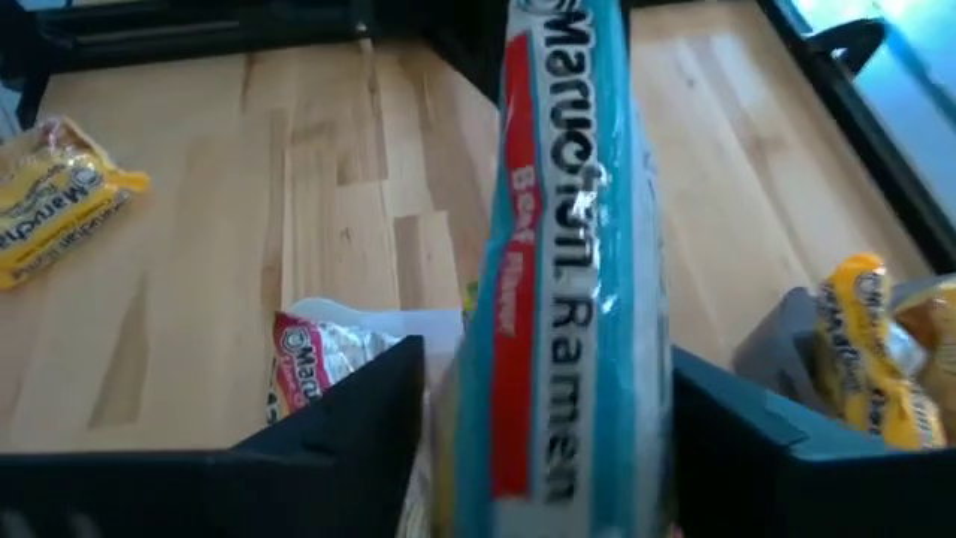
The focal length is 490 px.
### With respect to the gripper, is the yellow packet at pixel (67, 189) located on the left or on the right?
left

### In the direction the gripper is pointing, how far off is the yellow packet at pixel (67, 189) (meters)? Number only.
0.270

